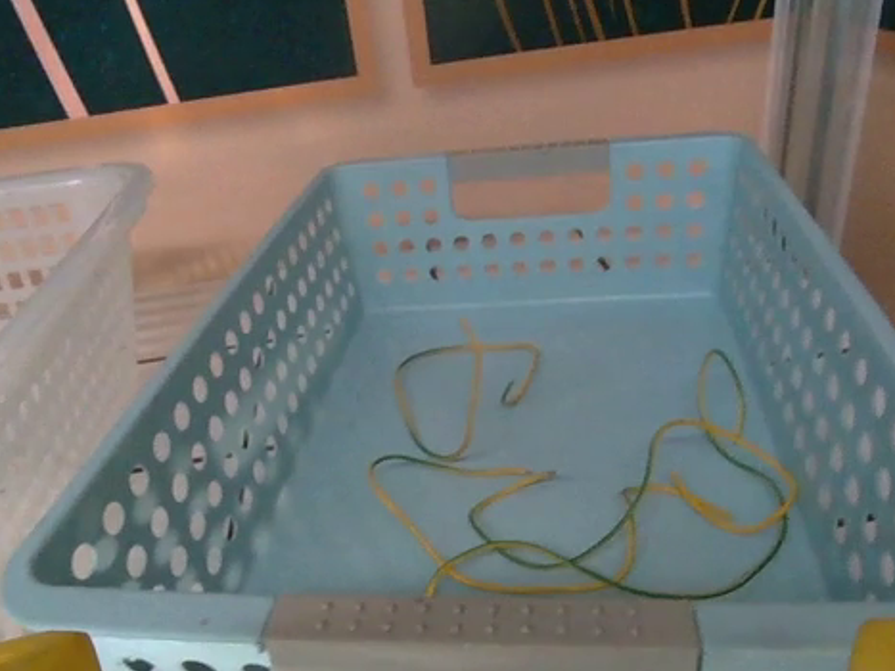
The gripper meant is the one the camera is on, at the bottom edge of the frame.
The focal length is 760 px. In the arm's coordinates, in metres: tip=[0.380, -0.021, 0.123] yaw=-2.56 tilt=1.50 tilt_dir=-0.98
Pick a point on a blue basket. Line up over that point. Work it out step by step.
Blue basket: pixel (481, 645)
Spot straight below the gripper: below the image
Offset right in the image ≈ 0.000 m
Offset up in the image ≈ 0.029 m
Image right, in the arm's axes = (cos(yaw), sin(yaw)) = (cos(-2.56), sin(-2.56)) = (-0.836, -0.549)
Image up, in the arm's axes = (-sin(yaw), cos(yaw)) = (0.549, -0.836)
Move = offset right × image right + offset up × image up = 0.000 × (-0.836, -0.549) + 0.029 × (0.549, -0.836) = (0.016, -0.024) m
Target = tip + move = (0.380, -0.021) + (0.016, -0.024) = (0.396, -0.045) m
Distance to move = √(0.016² + (-0.024)²) = 0.029 m
Lined up to begin with (within 0.02 m)? 0.029 ≥ 0.02, so no
